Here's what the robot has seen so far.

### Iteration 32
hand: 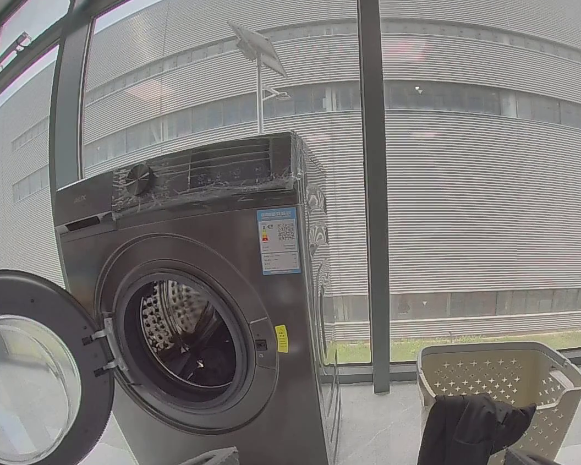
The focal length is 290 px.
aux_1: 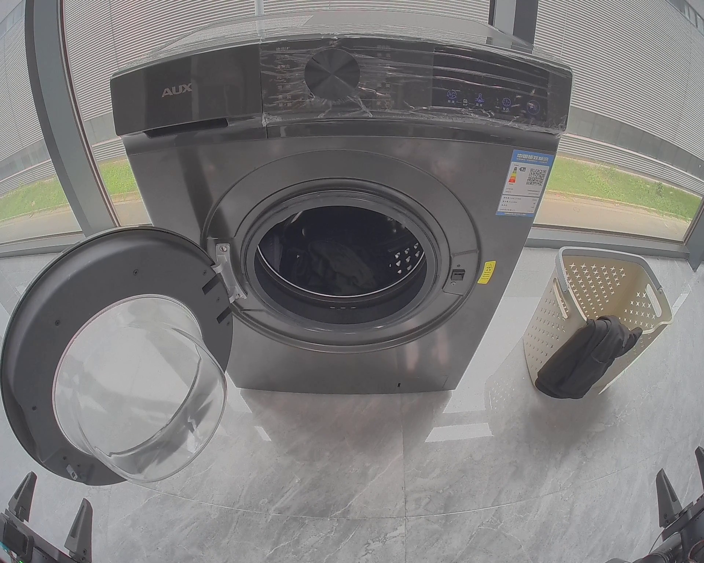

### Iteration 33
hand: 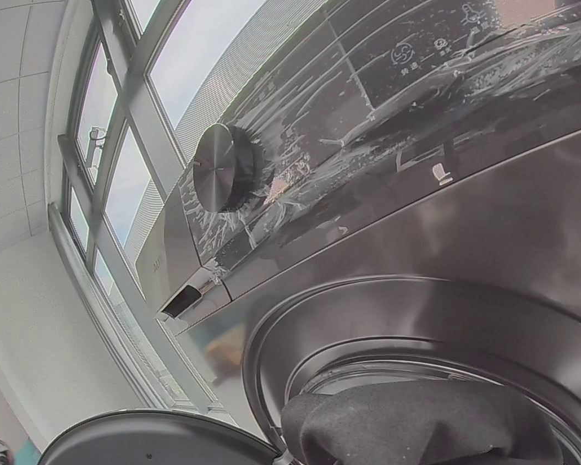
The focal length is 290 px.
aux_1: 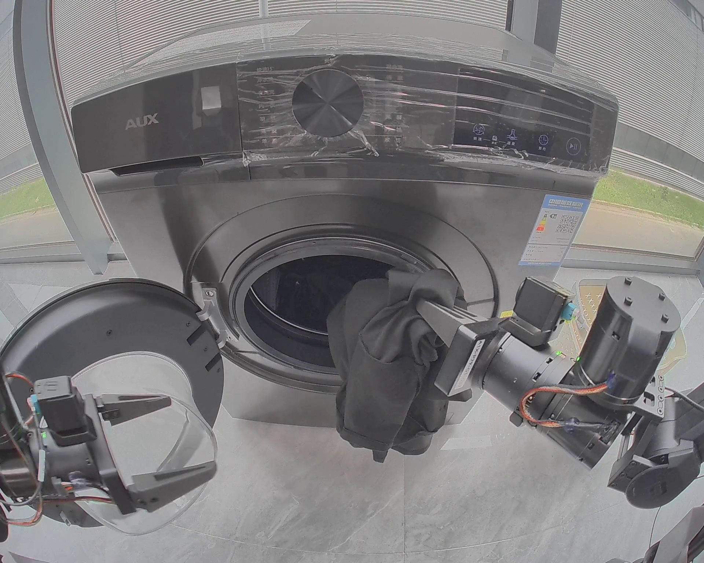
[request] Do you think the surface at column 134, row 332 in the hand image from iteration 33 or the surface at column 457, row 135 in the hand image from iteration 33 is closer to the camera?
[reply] surface at column 457, row 135 in the hand image from iteration 33
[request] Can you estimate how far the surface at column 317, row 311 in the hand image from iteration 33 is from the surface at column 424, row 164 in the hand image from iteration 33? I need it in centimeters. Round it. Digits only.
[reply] 13

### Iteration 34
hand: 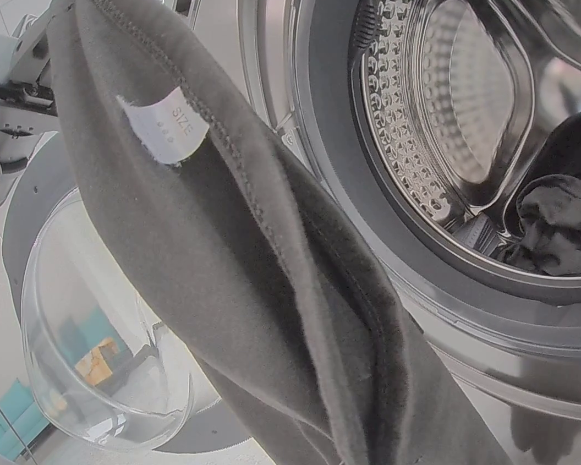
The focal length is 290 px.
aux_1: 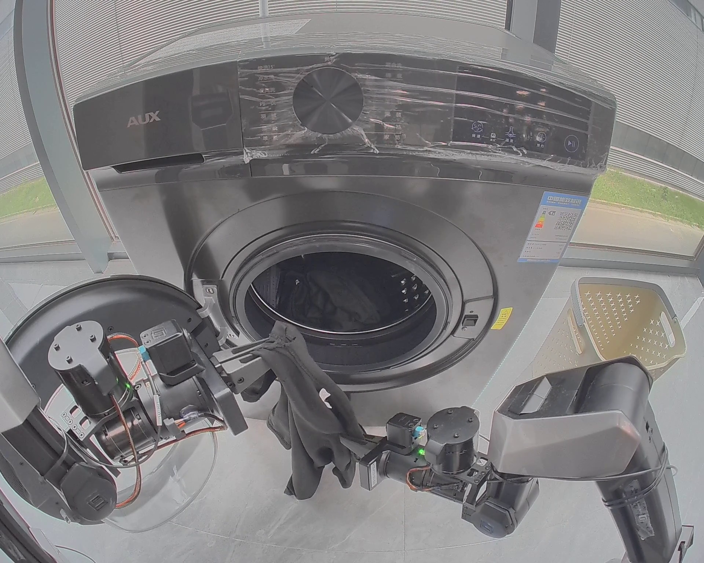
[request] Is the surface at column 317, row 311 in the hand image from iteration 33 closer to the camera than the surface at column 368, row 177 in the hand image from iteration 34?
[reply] Yep.
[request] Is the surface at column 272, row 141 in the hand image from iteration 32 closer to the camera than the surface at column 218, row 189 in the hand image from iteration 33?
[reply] Nope.
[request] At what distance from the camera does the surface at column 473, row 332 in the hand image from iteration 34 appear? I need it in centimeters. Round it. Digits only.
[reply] 19
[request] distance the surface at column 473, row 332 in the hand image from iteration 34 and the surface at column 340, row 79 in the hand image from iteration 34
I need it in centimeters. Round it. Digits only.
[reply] 25
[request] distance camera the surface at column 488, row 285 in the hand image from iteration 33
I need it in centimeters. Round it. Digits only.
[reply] 12
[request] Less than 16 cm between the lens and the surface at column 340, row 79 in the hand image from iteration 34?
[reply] Nope.
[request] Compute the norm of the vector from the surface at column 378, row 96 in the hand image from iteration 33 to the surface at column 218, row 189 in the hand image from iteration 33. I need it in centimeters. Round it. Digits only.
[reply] 12
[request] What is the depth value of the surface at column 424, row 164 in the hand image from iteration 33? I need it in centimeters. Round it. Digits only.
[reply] 12
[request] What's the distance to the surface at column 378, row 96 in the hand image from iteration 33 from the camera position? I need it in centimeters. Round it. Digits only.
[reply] 13
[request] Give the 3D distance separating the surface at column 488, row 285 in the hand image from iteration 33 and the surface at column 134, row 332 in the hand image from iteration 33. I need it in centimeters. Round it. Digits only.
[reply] 353
